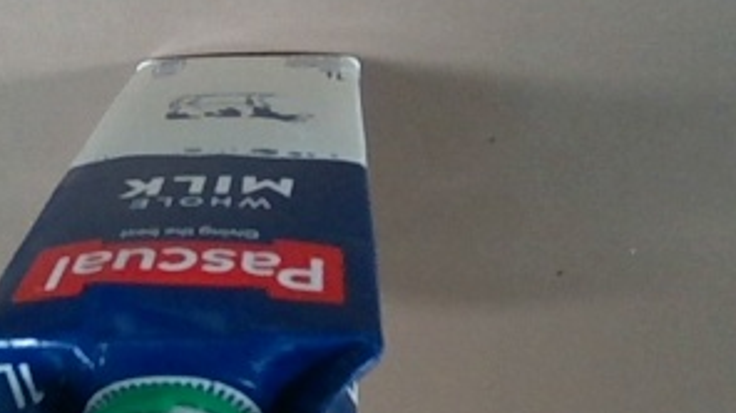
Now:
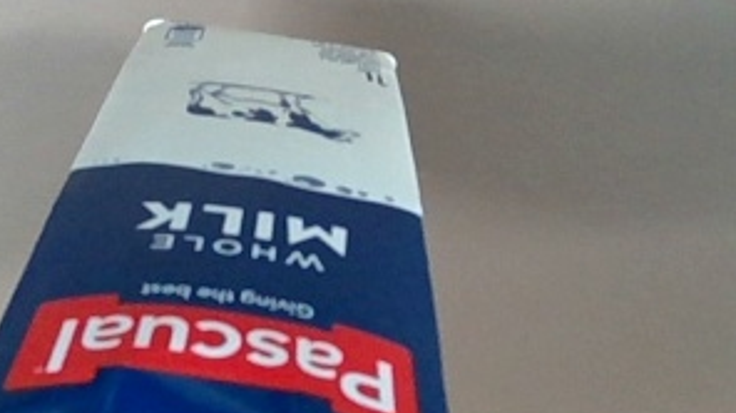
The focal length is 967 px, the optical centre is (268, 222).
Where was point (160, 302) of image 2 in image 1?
moved
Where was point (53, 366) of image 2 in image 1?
moved
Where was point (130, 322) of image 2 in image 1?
moved
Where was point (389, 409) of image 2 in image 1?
moved
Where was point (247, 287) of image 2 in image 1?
moved
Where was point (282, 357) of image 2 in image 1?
moved
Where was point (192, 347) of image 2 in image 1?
moved
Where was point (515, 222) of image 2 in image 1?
out of view
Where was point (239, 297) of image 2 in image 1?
moved
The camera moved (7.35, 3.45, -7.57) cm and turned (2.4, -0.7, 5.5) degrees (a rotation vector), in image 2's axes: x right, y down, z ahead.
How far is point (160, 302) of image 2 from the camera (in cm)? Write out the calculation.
Match in image 1: it moved, so can't triangulate
Depth by eye ~ 14.3 cm
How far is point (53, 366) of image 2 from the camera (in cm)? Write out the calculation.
Match in image 1: it moved, so can't triangulate
Depth by eye ~ 13.0 cm
